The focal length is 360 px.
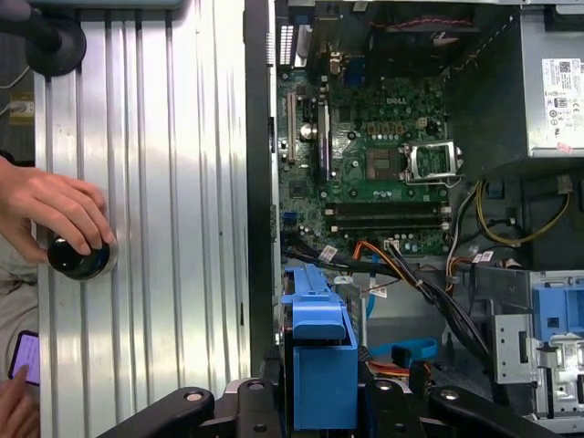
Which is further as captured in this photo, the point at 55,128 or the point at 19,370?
the point at 19,370

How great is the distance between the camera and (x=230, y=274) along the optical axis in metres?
0.472

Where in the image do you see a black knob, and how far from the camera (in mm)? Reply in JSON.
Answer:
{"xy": [79, 260], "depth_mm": 411}

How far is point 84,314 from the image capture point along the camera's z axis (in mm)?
464

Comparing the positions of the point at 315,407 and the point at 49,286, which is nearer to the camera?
the point at 315,407

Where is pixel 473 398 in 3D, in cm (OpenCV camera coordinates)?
(5.5, 5.2, 10.7)

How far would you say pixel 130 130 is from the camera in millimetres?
476

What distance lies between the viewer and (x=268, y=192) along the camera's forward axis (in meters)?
0.302

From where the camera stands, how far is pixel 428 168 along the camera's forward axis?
46.8 centimetres

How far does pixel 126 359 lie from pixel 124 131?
0.296m

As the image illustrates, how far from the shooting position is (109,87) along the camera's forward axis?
0.477 meters

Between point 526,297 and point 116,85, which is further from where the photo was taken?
point 116,85

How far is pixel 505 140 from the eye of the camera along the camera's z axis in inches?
14.27

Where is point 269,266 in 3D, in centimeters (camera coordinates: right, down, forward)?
(-1.7, 3.6, 29.9)

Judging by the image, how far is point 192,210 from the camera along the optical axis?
1.556ft

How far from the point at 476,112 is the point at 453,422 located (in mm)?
400

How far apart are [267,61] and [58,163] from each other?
1.084 feet

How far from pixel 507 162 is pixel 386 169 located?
5.55 inches
